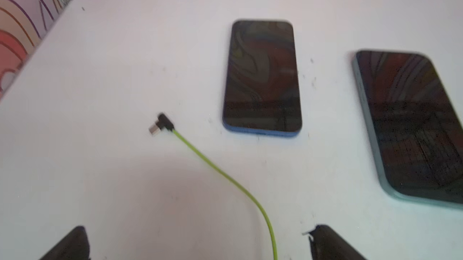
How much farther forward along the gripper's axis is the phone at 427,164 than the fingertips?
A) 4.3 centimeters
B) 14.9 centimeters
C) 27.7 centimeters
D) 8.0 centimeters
D
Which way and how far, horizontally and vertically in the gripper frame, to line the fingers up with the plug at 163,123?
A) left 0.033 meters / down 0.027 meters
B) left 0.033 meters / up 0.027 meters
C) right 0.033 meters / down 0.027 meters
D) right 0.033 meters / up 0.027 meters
A
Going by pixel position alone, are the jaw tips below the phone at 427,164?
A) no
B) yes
B
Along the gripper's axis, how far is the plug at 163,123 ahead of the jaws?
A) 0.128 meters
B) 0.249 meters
A
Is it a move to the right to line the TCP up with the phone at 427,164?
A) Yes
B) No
A
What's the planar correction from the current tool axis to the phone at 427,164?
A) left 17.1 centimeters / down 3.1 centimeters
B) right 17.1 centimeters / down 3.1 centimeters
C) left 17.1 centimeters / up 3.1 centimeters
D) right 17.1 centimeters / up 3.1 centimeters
B
